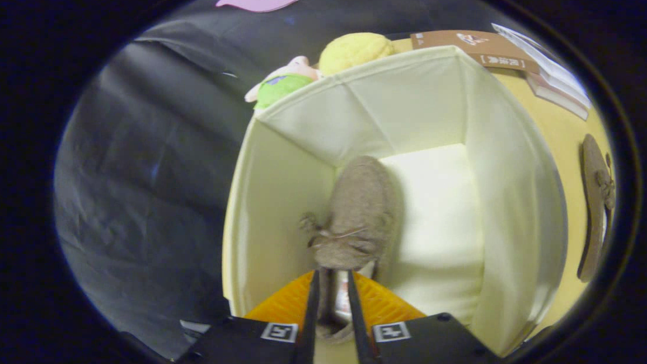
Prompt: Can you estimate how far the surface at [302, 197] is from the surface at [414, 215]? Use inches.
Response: They're about 5.7 inches apart.

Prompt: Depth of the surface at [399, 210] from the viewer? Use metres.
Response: 0.238 metres, roughly.

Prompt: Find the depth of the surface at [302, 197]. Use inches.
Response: Close to 9.4 inches.

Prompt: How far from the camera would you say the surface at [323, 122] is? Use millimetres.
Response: The depth is 210 millimetres.

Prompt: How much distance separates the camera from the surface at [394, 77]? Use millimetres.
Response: Estimated at 134 millimetres.

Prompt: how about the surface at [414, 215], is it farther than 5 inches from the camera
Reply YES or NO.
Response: YES

